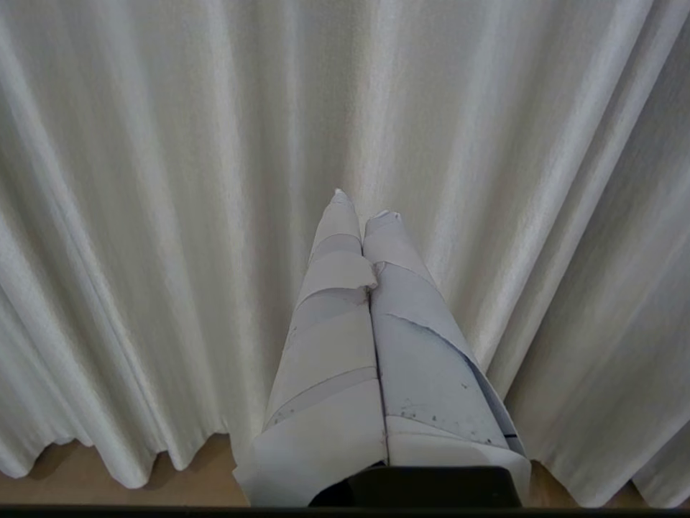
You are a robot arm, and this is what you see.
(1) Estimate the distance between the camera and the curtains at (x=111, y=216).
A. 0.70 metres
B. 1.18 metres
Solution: A
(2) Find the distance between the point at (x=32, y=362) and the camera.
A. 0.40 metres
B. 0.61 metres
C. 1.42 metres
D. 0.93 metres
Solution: D
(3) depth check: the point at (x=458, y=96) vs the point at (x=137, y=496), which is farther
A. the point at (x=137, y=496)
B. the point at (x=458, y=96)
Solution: A
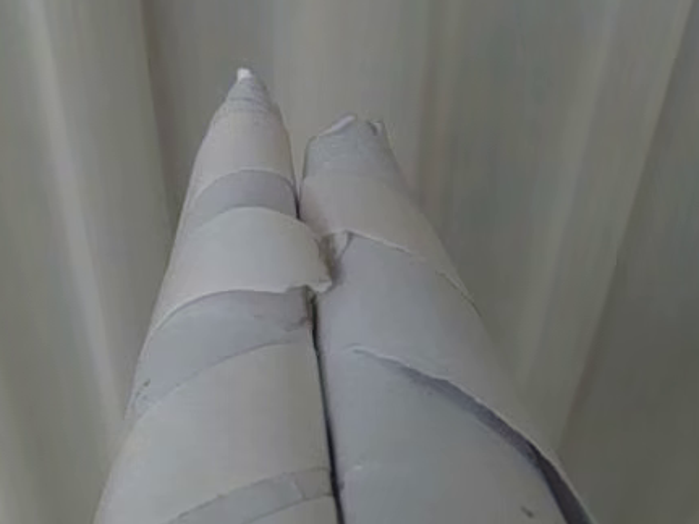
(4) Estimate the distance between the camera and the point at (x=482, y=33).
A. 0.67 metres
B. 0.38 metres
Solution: A
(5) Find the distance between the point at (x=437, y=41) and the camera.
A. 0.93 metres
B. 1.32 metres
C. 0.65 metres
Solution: C
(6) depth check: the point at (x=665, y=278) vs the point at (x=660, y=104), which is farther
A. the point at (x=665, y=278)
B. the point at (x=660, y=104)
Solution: A
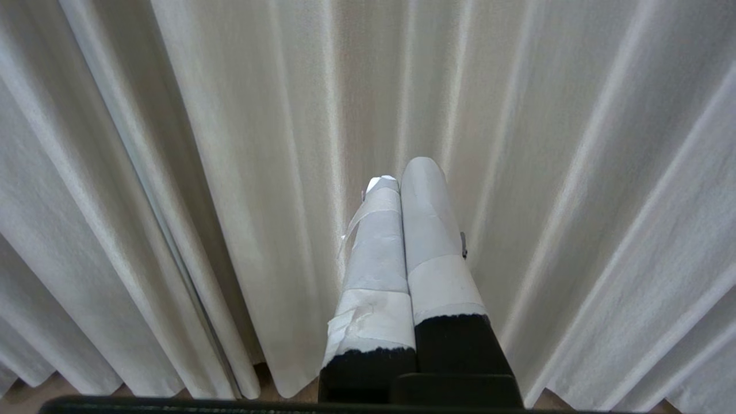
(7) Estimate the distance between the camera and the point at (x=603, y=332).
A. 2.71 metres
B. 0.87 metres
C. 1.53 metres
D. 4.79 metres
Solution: B
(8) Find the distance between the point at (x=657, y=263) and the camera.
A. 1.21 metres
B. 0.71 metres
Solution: B
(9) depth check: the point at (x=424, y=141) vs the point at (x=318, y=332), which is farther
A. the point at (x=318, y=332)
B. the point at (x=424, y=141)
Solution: A
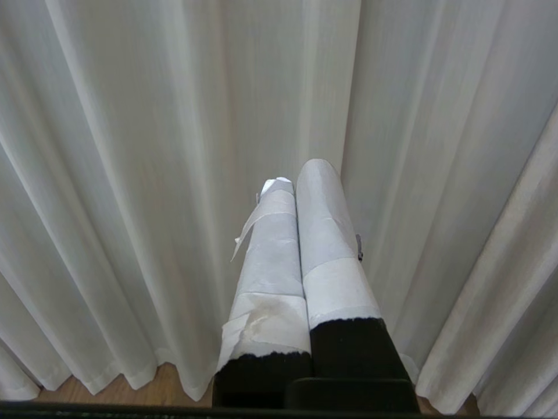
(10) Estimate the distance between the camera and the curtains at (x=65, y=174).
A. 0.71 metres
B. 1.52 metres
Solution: A
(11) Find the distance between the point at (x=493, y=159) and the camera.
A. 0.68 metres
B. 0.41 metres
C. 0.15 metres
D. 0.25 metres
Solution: A
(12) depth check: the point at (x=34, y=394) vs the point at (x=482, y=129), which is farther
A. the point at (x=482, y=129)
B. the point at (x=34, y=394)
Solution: B
